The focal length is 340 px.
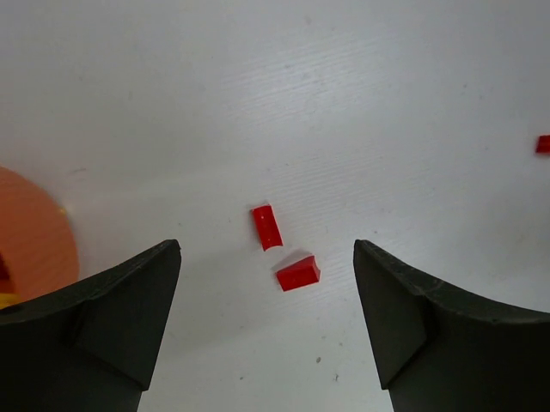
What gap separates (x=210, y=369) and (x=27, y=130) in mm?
234

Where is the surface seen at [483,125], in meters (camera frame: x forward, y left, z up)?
(0.292, -0.181, 0.075)

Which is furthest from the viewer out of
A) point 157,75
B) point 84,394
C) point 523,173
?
point 523,173

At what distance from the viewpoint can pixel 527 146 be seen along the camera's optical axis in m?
0.30

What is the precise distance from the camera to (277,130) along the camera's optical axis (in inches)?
10.39

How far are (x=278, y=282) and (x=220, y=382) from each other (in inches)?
4.04

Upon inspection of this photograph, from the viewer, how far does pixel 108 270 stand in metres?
0.11

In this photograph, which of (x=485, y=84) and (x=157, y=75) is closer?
(x=157, y=75)

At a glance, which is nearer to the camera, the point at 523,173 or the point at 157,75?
the point at 157,75

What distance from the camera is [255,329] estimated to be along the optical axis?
11.38 inches

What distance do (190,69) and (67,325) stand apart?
0.715 ft

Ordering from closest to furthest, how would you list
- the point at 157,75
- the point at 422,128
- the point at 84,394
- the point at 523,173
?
the point at 84,394, the point at 157,75, the point at 422,128, the point at 523,173

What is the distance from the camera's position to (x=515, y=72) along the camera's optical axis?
289mm

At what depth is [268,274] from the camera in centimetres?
28.2

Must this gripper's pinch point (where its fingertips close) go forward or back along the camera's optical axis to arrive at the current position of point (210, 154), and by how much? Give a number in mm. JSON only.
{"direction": "forward", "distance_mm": 109}

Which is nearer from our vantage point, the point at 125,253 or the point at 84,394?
the point at 84,394

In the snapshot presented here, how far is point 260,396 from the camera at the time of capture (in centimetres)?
30.1

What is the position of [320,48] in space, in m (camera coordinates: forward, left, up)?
(0.259, -0.034, 0.126)

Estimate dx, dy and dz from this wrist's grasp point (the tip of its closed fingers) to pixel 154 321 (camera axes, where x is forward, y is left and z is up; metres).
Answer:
(-0.029, 0.038, -0.024)

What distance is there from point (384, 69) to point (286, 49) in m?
0.08

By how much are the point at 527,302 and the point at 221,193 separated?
0.32 m

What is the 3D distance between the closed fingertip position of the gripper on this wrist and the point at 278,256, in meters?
0.13

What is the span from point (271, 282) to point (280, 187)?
81mm

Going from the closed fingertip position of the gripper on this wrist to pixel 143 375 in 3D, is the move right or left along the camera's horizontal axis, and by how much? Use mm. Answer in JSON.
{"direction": "left", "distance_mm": 39}

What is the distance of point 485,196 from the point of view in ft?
1.00

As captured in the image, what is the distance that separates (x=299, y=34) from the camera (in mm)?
255

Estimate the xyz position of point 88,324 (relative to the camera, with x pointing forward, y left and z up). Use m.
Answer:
(0.079, 0.045, -0.027)
